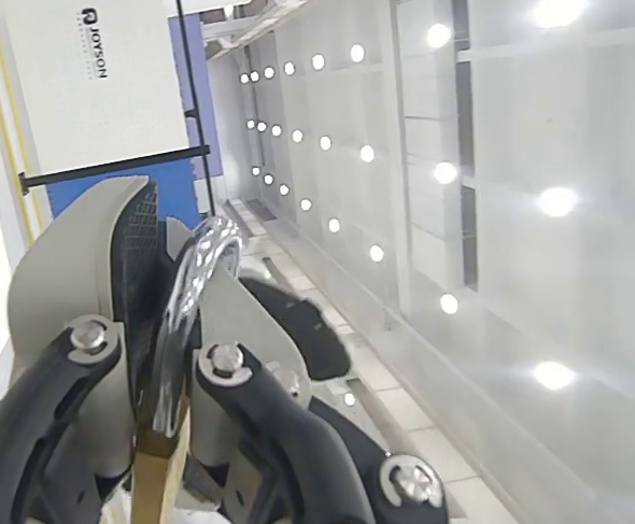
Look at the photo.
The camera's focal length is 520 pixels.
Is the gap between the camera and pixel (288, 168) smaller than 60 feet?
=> Yes
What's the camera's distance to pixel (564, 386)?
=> Around 24.8 feet.
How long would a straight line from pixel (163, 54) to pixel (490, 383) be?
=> Best guess: 23.5 feet.
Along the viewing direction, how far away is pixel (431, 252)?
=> I'd estimate 28.5 feet.
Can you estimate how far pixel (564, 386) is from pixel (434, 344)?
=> Just about 6.5 feet.
